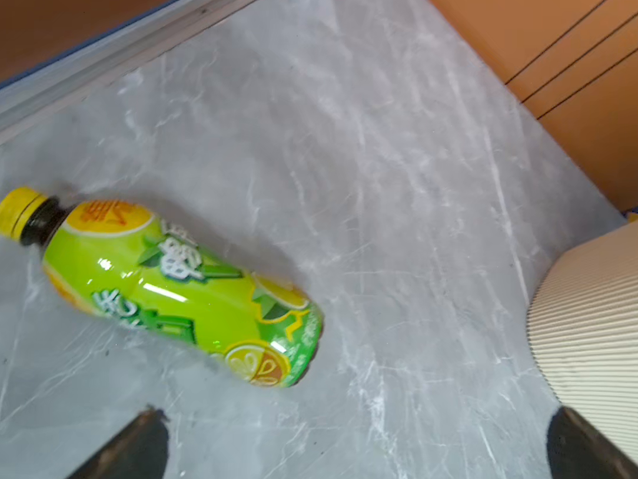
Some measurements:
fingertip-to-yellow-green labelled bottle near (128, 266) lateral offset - 13 cm to the left.
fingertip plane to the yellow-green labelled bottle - 13 cm.
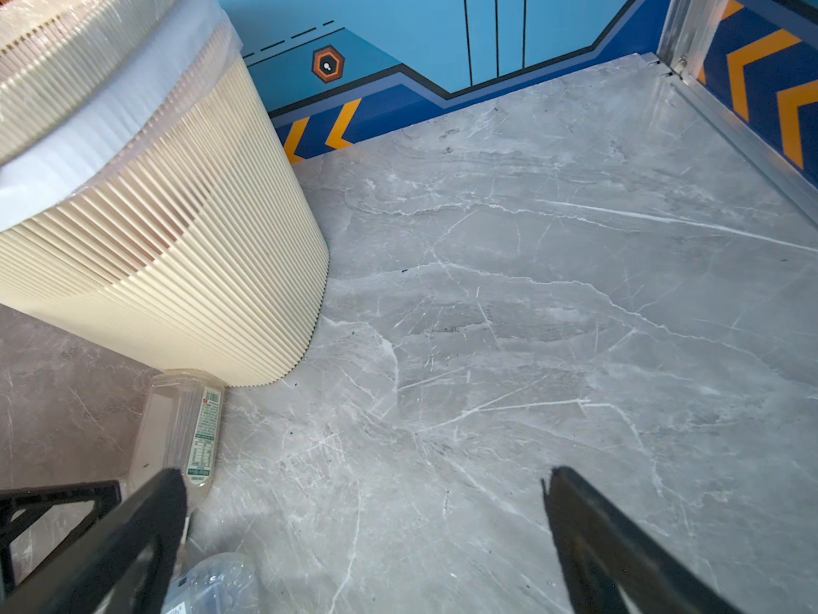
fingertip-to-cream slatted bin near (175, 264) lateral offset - 12 cm to the left.
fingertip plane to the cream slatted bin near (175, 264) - 15 cm.
